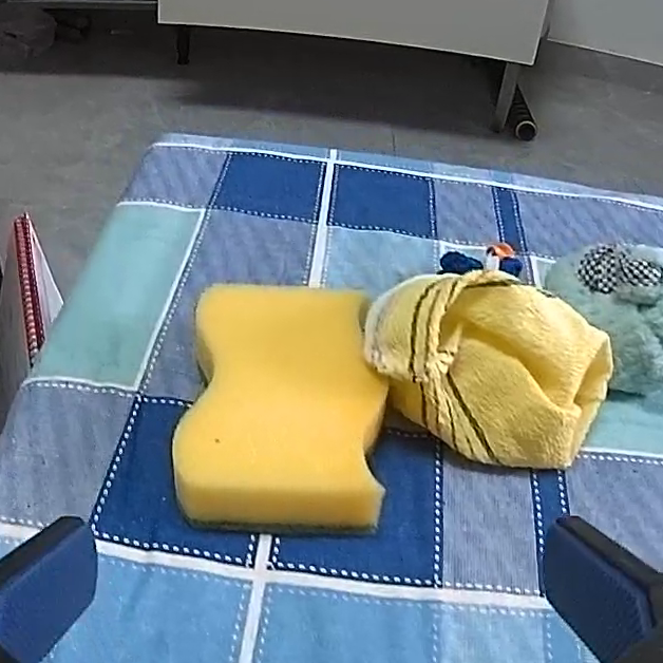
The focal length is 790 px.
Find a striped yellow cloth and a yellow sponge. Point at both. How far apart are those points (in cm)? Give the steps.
Striped yellow cloth: pixel (492, 363), depth ≈ 27.5 cm
Yellow sponge: pixel (275, 439), depth ≈ 25.4 cm
Offset across the image ≈ 7.9 cm
Depth offset = 27.5 - 25.4 = 2.1 cm
Straight-line distance = sqrt(offset across the image^2 + depth offset^2) = sqrt(7.9^2 + 2.1^2) = 8.2 cm
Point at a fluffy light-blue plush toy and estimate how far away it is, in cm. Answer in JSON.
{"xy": [639, 297], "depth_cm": 29.8}
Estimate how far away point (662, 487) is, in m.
0.289
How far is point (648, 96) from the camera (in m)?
1.540
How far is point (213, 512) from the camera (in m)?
0.250
